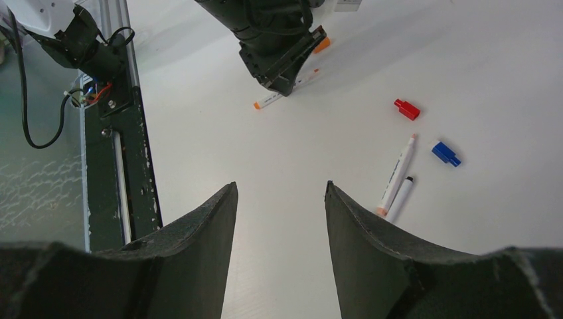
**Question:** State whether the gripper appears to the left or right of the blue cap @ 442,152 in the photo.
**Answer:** left

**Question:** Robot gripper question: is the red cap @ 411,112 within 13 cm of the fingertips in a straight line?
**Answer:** No.

